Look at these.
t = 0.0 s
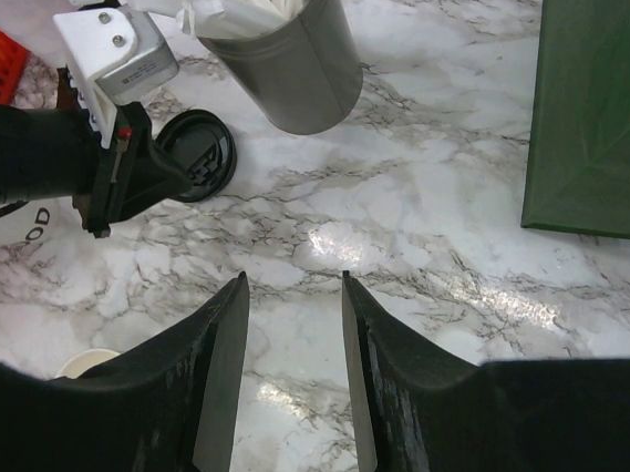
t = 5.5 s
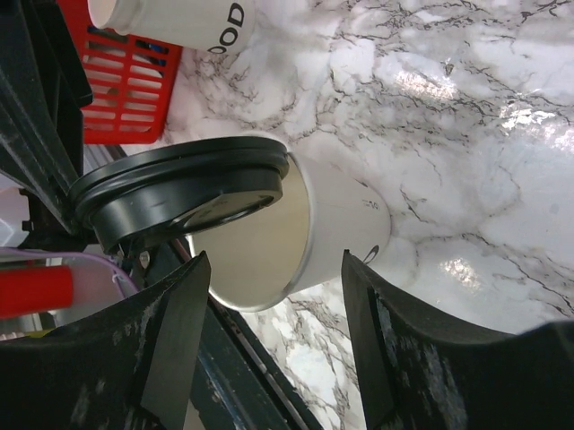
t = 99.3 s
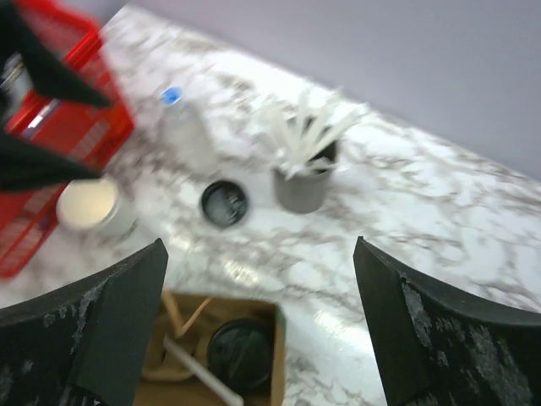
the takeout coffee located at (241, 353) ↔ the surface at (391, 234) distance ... 34.1 cm
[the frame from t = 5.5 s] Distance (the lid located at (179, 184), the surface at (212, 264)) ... 9.0 cm
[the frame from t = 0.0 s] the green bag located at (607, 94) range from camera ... 18.3 cm
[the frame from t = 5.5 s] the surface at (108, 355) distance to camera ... 6.6 cm
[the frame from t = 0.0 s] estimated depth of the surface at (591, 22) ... 21.2 cm
